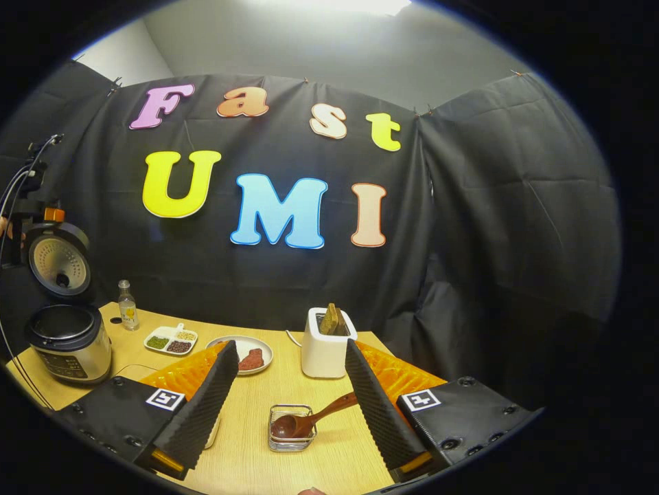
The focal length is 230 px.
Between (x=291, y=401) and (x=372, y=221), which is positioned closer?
(x=291, y=401)

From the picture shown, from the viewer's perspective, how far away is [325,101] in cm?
86.5

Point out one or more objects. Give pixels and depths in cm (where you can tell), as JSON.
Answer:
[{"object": "small bottle", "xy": [127, 306], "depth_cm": 44.9}, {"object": "small wire holder", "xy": [292, 443]}, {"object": "rice cooker", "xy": [71, 347]}, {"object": "plate", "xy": [247, 344], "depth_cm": 59.7}, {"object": "white toaster", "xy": [325, 347], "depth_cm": 47.3}]

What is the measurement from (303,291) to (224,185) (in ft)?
1.860

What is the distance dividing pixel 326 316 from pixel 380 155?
0.859m

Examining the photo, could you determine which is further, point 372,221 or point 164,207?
point 372,221

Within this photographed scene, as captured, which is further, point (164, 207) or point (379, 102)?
point (379, 102)

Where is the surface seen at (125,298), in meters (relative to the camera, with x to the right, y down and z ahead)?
(-0.633, 0.186, 0.455)

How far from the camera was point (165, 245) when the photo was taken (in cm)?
68.0

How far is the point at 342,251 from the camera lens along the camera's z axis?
2.944 feet

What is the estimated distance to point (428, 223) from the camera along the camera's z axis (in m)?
1.003

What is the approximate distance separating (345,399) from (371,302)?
0.723 meters

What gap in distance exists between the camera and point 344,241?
0.901m

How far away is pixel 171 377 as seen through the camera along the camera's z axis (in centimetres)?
6.8

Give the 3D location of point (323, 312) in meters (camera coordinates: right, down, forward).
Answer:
(-0.013, 0.213, 0.618)

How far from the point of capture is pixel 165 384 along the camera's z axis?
0.198 feet

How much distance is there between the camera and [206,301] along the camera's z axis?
755mm

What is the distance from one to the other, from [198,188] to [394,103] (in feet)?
4.009
